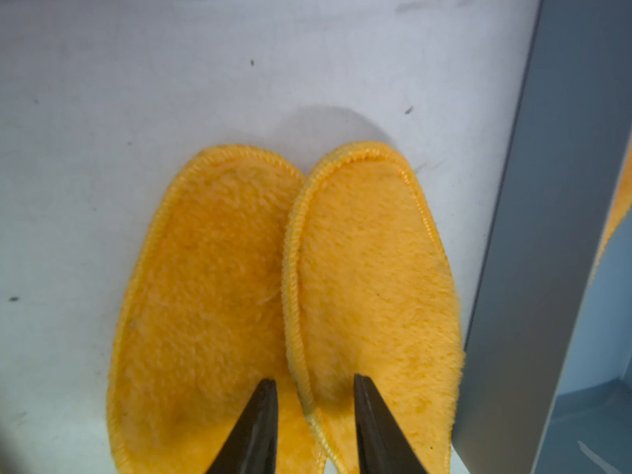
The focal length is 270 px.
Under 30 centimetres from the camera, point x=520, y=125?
Yes
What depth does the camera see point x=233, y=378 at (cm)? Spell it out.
Nine centimetres
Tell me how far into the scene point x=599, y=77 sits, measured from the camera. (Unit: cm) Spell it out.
Nine centimetres
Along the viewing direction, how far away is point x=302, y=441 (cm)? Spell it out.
Ten centimetres
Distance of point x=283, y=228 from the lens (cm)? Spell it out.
Nine centimetres
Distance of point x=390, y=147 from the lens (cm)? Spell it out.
Nine centimetres
